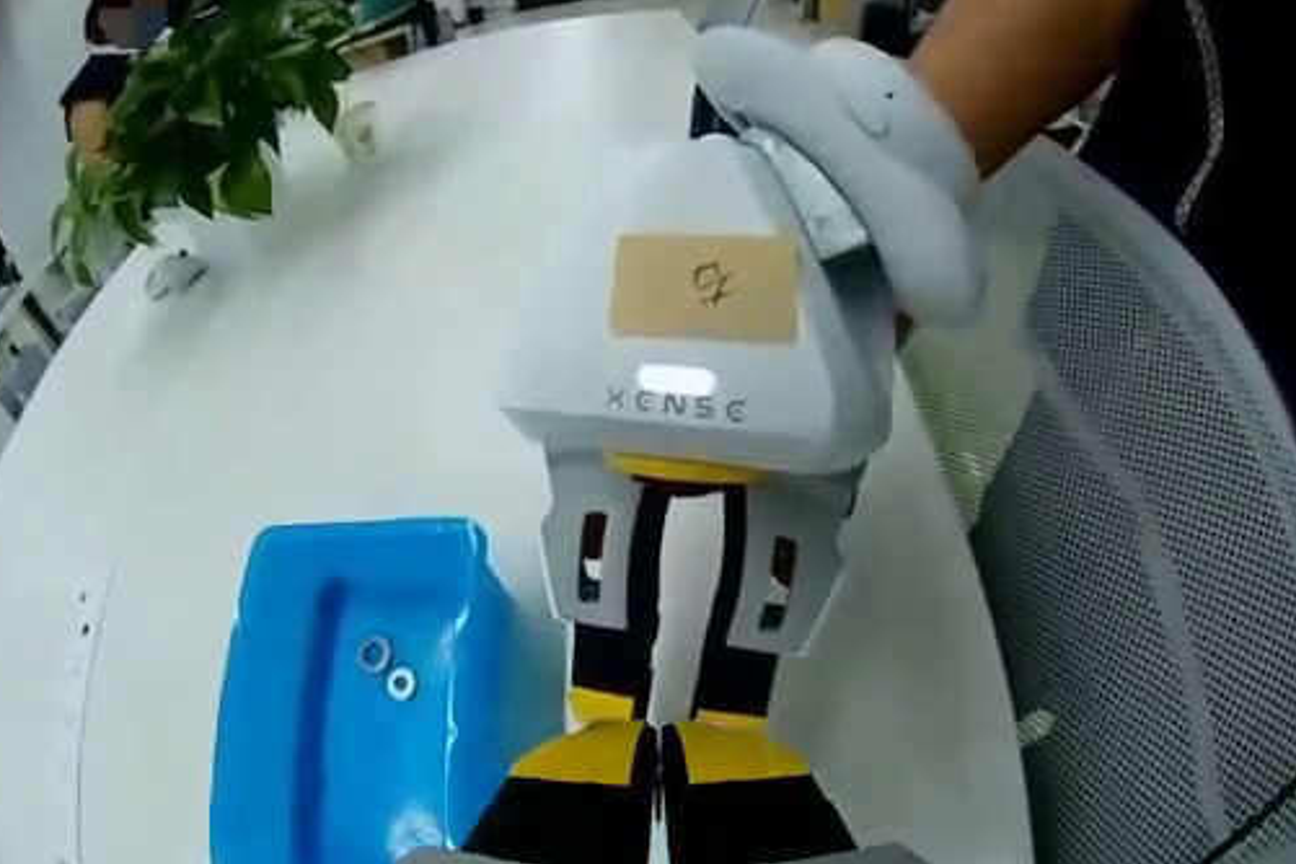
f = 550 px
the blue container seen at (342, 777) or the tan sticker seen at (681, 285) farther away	The blue container
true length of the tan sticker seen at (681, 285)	24 millimeters
